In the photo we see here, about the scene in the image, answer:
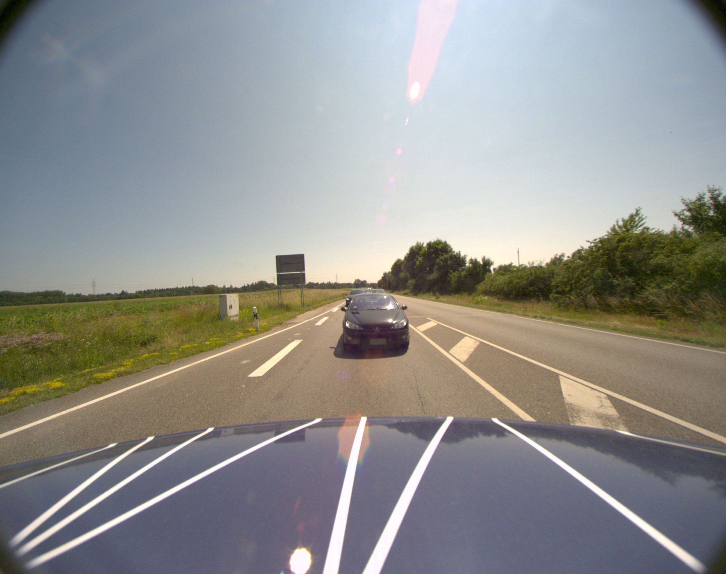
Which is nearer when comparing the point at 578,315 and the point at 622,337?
the point at 622,337

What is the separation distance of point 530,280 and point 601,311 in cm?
683

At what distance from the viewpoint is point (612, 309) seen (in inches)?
493

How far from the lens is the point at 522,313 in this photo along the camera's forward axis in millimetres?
14517

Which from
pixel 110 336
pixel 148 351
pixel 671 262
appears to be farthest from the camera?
pixel 671 262

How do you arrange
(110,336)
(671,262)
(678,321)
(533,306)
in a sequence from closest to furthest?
(110,336) → (678,321) → (671,262) → (533,306)

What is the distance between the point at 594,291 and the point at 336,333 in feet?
45.4

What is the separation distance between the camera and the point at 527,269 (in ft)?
66.0

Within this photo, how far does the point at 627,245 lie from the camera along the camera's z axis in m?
12.8

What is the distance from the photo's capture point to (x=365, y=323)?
6013 mm

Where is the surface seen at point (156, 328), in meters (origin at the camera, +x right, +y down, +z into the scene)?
(-8.34, 1.56, 10.23)

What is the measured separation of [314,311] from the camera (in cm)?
1922

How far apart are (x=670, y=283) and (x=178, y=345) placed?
62.6ft

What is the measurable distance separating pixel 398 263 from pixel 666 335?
68003mm

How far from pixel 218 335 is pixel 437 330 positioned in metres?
8.49

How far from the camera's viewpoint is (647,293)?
11208 mm

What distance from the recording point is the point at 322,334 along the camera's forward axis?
9.42 m

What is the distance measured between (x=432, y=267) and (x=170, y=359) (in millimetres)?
43216

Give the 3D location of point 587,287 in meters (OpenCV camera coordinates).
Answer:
(12.42, -0.11, 14.22)

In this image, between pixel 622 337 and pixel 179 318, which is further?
pixel 179 318

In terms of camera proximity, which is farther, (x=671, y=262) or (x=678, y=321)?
(x=671, y=262)

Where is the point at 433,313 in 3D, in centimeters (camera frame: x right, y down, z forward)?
(403, 140, 1495)

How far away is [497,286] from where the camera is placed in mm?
22519
